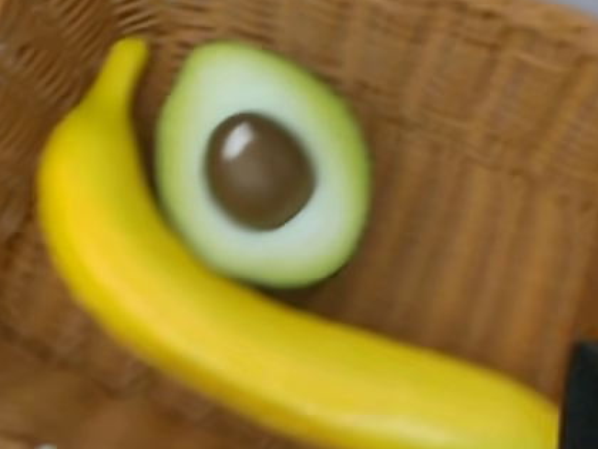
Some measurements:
Ignore everything else; how wide is the halved avocado?
1. 15.7 cm
2. 32.6 cm
3. 7.6 cm
3. 7.6 cm
How far is the banana at [348, 391] from the light orange-brown basket at [516, 114]?
1. 21.9 cm
2. 38.3 cm
3. 12.6 cm
3. 12.6 cm
ok so the banana and the light orange-brown basket, which one is further away from the camera in this shot
1. the banana
2. the light orange-brown basket
2. the light orange-brown basket
Find the distance between the halved avocado and the camera.
1. 41.6 cm
2. 26.9 cm
2. 26.9 cm
